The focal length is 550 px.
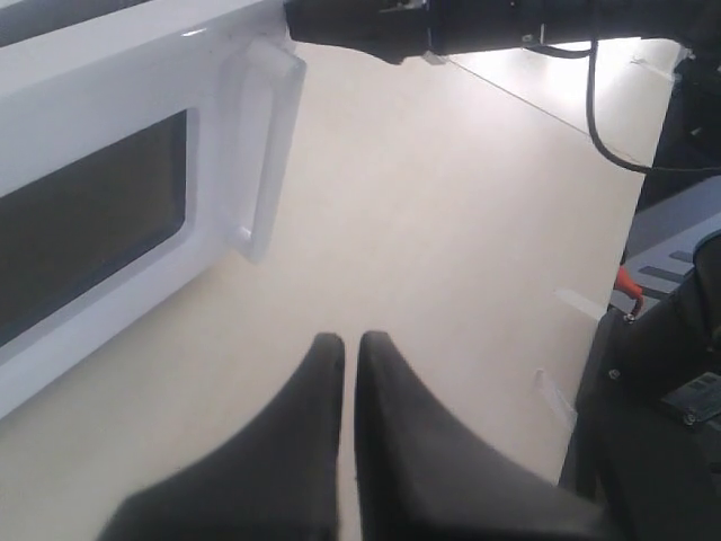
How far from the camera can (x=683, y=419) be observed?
0.49 m

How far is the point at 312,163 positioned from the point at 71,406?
0.34m

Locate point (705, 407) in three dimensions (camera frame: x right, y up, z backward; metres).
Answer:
(0.293, -0.136, -0.472)

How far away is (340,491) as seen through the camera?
16.29 inches

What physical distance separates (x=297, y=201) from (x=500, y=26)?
321mm

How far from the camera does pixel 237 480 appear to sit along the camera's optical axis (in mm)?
61

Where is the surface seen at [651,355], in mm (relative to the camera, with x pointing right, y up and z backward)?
(248, -93, -474)

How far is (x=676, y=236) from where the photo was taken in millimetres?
1318

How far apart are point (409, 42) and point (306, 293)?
265 mm

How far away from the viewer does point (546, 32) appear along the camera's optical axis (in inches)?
12.03

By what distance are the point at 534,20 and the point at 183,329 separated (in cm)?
34.8

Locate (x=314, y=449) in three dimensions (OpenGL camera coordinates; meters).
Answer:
(-0.006, -0.026, -0.071)

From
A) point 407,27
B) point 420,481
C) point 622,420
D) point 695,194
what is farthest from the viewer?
point 695,194

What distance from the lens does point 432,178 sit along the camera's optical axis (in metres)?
0.66

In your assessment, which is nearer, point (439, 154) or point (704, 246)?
point (704, 246)

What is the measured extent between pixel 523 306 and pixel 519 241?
89mm

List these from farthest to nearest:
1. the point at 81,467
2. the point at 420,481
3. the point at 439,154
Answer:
the point at 439,154 → the point at 81,467 → the point at 420,481

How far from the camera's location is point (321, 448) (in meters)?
0.07

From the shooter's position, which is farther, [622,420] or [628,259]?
[628,259]

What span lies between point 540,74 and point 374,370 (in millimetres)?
868

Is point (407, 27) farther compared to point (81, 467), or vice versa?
point (81, 467)

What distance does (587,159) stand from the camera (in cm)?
75.2

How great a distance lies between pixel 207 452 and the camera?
40.9 cm
